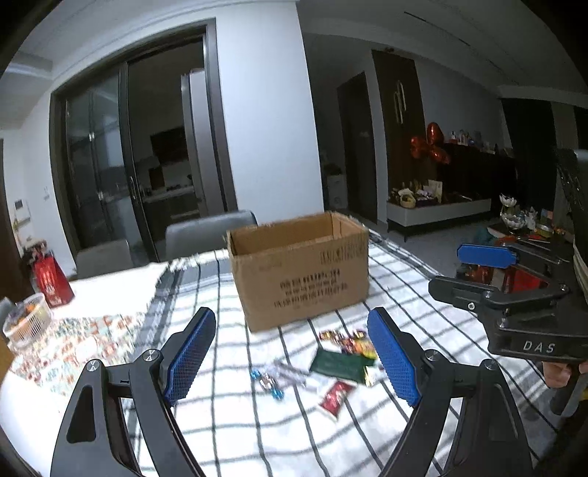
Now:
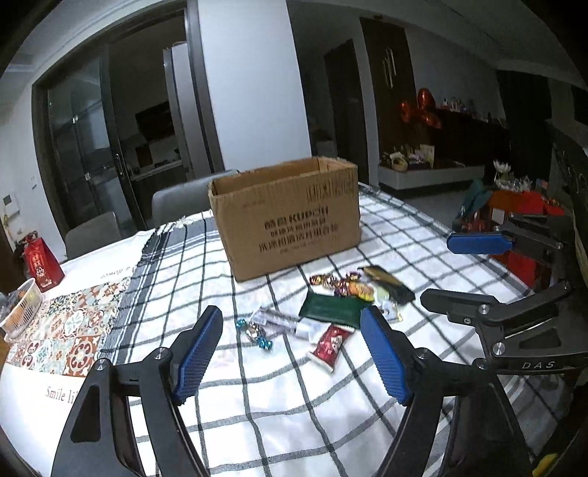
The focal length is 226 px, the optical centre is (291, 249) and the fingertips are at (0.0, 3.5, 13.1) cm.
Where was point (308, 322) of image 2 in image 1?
[317, 377]
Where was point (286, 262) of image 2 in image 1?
[298, 315]
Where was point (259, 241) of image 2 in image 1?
[274, 300]
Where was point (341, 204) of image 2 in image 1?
[352, 266]
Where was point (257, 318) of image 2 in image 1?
[270, 370]
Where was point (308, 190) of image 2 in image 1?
[322, 254]
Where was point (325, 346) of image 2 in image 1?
[330, 399]
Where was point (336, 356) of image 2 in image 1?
[340, 407]
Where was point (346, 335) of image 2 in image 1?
[349, 390]
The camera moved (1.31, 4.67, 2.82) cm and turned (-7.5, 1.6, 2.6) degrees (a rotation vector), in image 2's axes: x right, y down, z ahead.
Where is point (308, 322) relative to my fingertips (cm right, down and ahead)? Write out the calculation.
Match in image 1: (317, 377)
Lens distortion: too large to triangulate
Depth ~ 25.8 cm
Right of the camera ~ 2.1 cm
Down from the camera ~ 8.7 cm
From the fingertips = (right, down, depth) - fingertips = (2.1, 8.7, 25.8) - (0.0, 3.5, 13.1) = (2.1, 5.2, 12.7) cm
Is that point where the fingertips would close? no
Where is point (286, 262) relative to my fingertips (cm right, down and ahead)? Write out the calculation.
Match in image 1: (298, 315)
Lens distortion: too large to triangulate
Depth ~ 37.4 cm
Right of the camera = (x - centre x) * depth / focal length = (286 - 291) * 37.4 / 226 = -0.8 cm
Down from the camera = (y - centre y) * depth / focal length = (262 - 249) * 37.4 / 226 = 2.2 cm
From the fingertips = (right, down, depth) - fingertips = (-0.8, 2.2, 37.4) - (0.0, 3.5, 13.1) = (-0.8, -1.3, 24.3) cm
Is that point where the fingertips would close? no
